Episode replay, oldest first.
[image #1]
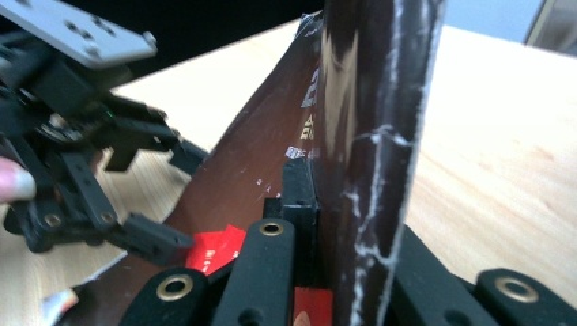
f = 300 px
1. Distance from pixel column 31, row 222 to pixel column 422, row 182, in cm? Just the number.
24.4
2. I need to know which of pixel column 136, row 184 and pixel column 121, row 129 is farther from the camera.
pixel column 136, row 184
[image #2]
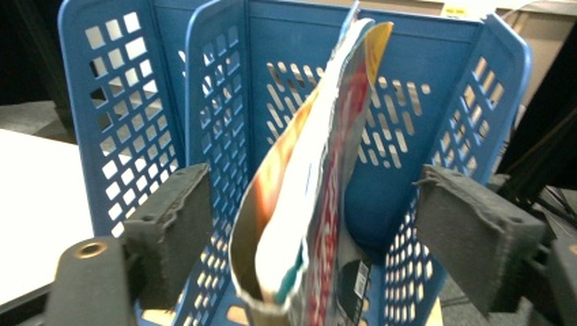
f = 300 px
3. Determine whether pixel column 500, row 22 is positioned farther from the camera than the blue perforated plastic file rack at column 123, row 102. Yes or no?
no
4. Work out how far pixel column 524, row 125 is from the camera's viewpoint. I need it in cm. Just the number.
100.7
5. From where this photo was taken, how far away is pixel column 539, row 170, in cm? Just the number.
103.5
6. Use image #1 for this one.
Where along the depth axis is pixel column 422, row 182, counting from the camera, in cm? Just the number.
23.1
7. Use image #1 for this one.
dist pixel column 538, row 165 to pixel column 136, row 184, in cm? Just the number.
33.5
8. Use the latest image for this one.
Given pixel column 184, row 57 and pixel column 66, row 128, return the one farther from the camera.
pixel column 66, row 128
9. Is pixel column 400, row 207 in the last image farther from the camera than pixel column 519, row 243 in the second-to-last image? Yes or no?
yes
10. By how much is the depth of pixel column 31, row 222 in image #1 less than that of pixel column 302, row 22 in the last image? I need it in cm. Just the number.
8.2
